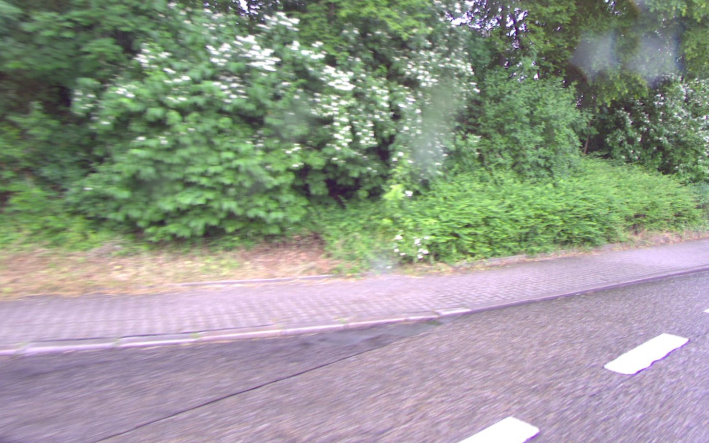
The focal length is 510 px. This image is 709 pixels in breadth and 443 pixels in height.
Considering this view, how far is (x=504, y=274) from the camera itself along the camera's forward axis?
8110 millimetres

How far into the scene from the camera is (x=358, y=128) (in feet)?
26.7

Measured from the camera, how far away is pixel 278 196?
7800 millimetres

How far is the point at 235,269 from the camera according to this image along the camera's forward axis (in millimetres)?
7284

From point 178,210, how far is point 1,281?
234 centimetres

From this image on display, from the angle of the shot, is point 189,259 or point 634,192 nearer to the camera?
point 189,259

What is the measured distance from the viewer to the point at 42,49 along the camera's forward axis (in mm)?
6993

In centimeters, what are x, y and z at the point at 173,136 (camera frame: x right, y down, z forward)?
(-253, -114, 699)

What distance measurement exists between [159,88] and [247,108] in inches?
50.1

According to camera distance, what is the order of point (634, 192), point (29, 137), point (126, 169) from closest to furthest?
1. point (126, 169)
2. point (29, 137)
3. point (634, 192)

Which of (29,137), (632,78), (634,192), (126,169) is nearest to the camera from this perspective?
(126,169)

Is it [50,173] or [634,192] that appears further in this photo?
[634,192]

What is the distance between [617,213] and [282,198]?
23.6ft

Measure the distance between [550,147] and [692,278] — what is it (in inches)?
144

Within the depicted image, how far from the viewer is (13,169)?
7.48 m

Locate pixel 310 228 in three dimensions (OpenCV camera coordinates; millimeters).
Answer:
(-736, 113, 8495)

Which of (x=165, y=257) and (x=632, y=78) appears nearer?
(x=165, y=257)

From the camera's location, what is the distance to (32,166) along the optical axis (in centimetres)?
753

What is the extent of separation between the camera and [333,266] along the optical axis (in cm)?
765

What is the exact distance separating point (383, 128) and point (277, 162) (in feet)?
6.24

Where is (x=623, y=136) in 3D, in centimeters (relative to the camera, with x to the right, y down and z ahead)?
(750, -231, 1443)

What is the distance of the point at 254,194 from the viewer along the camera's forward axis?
7.70 m

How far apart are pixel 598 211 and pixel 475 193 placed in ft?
10.3
